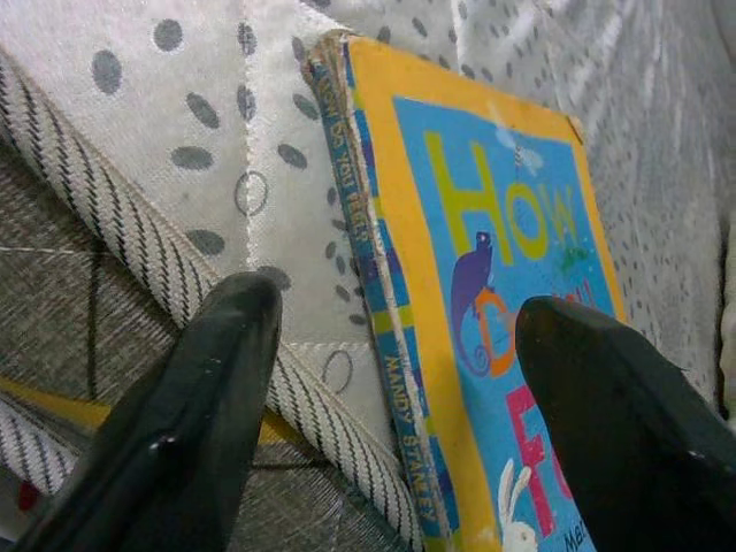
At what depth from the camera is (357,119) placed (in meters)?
0.131

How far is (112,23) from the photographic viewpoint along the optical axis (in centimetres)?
9.9

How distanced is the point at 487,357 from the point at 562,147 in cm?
13.6

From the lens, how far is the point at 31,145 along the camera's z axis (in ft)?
0.278

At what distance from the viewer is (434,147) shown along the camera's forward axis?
155mm

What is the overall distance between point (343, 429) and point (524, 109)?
16.7cm

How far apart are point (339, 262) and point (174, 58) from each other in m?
0.063

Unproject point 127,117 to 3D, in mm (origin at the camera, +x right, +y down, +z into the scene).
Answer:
(-51, -33, 97)

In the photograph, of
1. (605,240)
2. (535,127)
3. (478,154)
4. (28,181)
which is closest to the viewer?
(28,181)

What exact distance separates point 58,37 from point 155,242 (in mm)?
43

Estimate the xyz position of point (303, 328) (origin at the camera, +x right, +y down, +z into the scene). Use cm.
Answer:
(-1.7, 1.3, 11.6)

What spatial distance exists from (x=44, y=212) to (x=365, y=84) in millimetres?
89

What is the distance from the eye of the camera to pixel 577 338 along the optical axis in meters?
0.078

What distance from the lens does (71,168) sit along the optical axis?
88mm

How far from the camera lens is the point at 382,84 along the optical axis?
142mm

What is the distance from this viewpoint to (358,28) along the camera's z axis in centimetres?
15.5

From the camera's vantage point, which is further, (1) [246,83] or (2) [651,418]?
(1) [246,83]

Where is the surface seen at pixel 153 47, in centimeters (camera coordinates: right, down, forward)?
(-4.9, -5.1, 10.4)

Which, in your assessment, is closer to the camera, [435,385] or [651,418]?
[651,418]

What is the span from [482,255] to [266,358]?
94 millimetres

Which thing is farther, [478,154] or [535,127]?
[535,127]

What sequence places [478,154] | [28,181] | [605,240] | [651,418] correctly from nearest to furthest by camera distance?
[651,418] < [28,181] < [478,154] < [605,240]

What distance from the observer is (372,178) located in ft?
0.428
